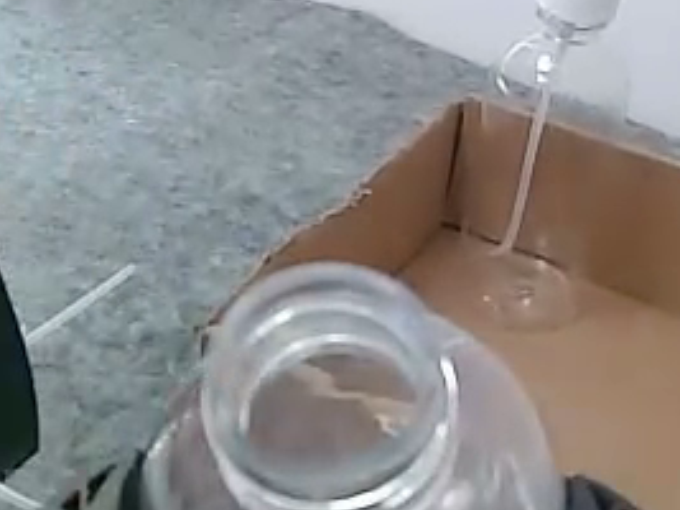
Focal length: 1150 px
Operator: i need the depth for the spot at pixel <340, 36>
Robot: Looks like 486 mm.
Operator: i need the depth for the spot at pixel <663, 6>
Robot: Looks like 455 mm.
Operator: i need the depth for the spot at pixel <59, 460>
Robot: Looks like 297 mm.
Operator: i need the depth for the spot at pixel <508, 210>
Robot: Looks like 371 mm.
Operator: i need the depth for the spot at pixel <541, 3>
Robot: Looks like 323 mm.
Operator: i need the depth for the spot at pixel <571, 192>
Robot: Looks like 355 mm.
